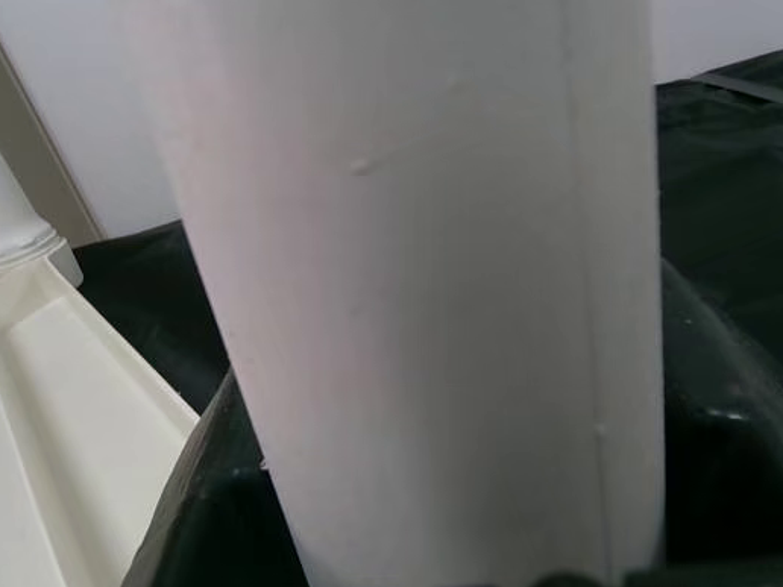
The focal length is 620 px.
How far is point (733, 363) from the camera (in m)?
0.06
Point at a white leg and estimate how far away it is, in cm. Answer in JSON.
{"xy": [393, 75], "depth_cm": 4.8}
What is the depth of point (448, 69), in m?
0.05
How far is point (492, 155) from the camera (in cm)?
5.0
